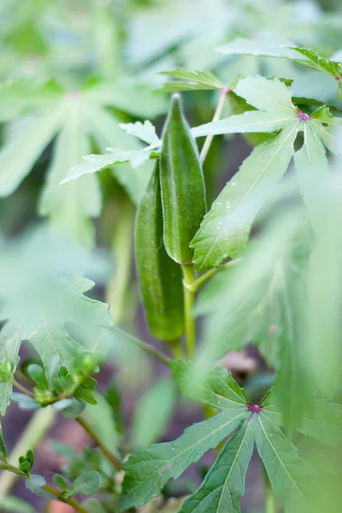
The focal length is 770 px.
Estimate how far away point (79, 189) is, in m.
0.61
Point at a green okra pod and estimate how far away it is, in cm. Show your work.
Pixel: (157, 268)
Edges: (156, 166), (168, 339)
Span in pixels = √((168 − 156)² + (339 − 166)²) = 173 px
Physical span ≈ 11.4 cm
Depth = focal length × physical span / span in pixels = 770 × 11.4 / 173 = 50.7 cm
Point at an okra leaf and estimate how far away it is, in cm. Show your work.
Pixel: (291, 348)
Edges: (290, 256), (291, 432)
Span in pixels = √((291 − 290)² + (432 − 256)²) = 176 px
Physical span ≈ 8.7 cm
Depth = focal length × physical span / span in pixels = 770 × 8.7 / 176 = 38.1 cm
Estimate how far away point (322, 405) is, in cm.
44.1
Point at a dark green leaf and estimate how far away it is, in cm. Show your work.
Pixel: (241, 202)
Edges: (197, 268), (292, 121)
Span in pixels = √((292 − 197)² + (268 − 121)²) = 175 px
Physical span ≈ 9.6 cm
Depth = focal length × physical span / span in pixels = 770 × 9.6 / 175 = 42.2 cm
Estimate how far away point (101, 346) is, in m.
0.46
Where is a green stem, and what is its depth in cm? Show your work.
Pixel: (188, 310)
Edges: (187, 265), (191, 358)
Span in pixels = √((191 − 187)² + (358 − 265)²) = 93 px
Physical span ≈ 6.0 cm
Depth = focal length × physical span / span in pixels = 770 × 6.0 / 93 = 49.7 cm
